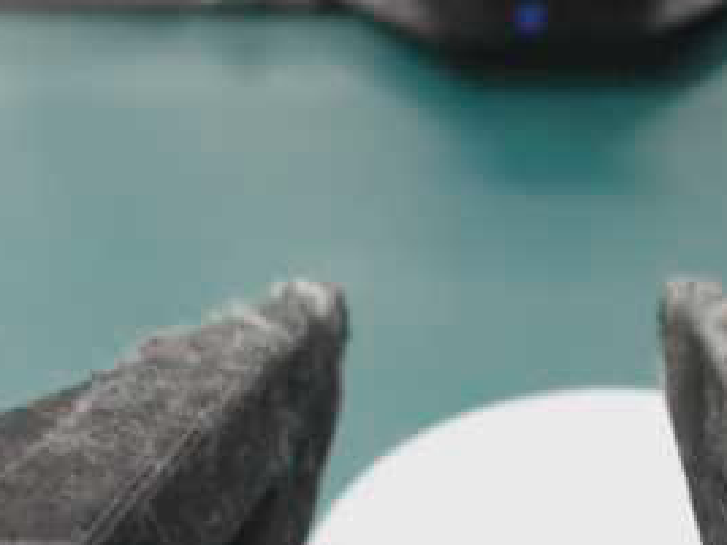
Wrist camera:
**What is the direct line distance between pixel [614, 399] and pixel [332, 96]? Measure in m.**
Estimated: 0.303 metres.

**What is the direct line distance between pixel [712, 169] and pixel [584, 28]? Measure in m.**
Estimated: 0.091 metres.

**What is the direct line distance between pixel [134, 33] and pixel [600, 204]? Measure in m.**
Estimated: 0.245 metres.

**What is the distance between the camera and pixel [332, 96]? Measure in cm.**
The camera is 74.0 centimetres from pixel [332, 96].

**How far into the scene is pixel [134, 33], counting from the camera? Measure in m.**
It's about 0.794 metres away.

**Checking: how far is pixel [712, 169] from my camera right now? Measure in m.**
The camera is 0.681 metres from pixel [712, 169].

